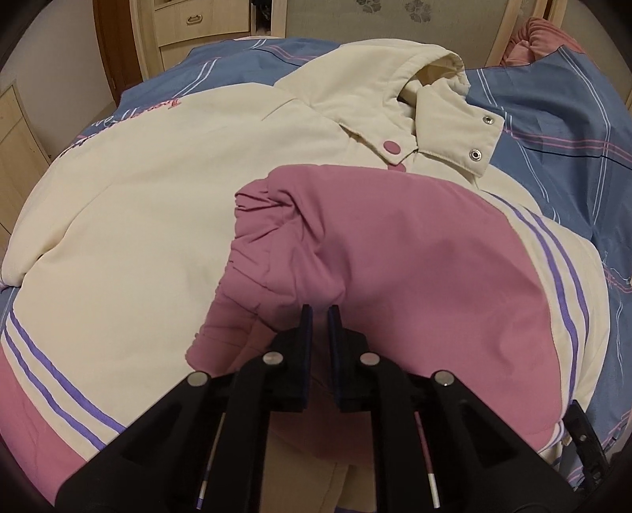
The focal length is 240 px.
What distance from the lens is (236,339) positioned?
0.360ft

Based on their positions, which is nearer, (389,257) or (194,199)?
(389,257)

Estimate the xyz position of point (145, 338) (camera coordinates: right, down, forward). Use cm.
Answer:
(-9.3, 4.7, 10.1)

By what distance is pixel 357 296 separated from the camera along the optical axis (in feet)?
0.345

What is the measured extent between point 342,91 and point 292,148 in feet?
0.300

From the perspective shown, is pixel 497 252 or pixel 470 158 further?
pixel 470 158

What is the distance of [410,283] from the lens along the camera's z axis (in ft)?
0.337

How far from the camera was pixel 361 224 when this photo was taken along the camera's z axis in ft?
0.364

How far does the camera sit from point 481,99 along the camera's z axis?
40.8 cm

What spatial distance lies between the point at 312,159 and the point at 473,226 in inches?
4.74

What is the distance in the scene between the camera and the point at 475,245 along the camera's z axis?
4.05 inches

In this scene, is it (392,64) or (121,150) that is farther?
(392,64)

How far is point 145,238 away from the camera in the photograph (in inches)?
4.97

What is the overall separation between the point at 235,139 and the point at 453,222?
0.163 metres

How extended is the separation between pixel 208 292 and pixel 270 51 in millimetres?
478

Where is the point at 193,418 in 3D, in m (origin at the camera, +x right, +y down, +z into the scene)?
(-0.033, 0.045, 0.048)

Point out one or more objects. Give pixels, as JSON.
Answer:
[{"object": "pink pillow", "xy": [540, 39]}, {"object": "wooden wardrobe", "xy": [198, 27]}]

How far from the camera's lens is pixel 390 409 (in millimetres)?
54
